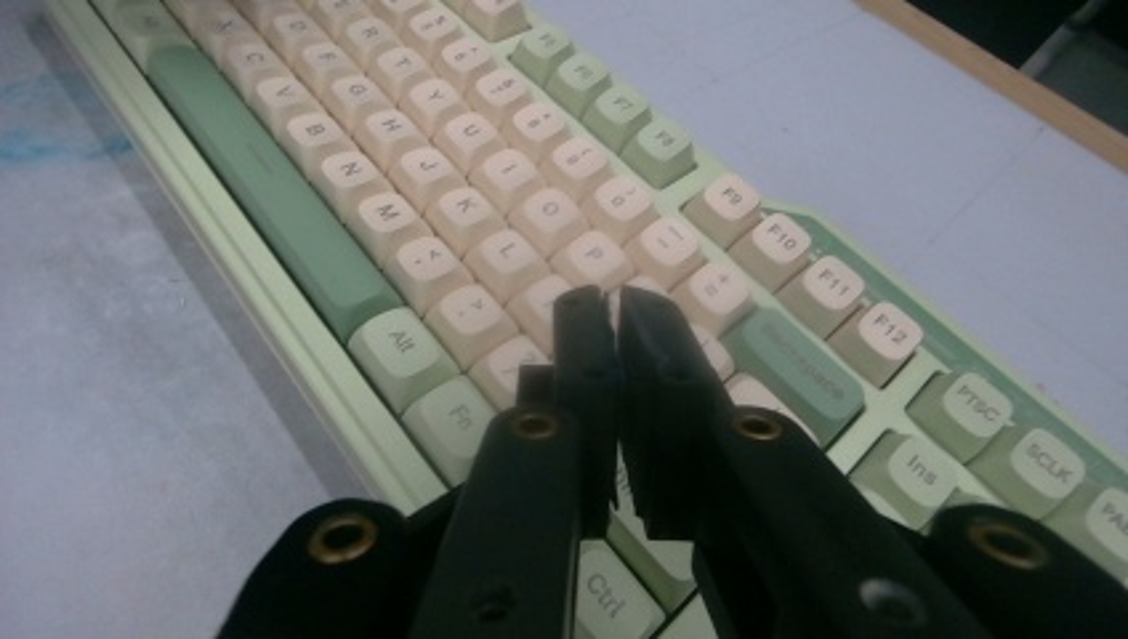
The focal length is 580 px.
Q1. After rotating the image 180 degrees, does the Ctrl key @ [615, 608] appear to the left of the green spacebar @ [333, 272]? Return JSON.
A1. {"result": "yes"}

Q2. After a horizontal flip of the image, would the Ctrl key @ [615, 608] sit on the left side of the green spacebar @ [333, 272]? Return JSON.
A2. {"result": "yes"}

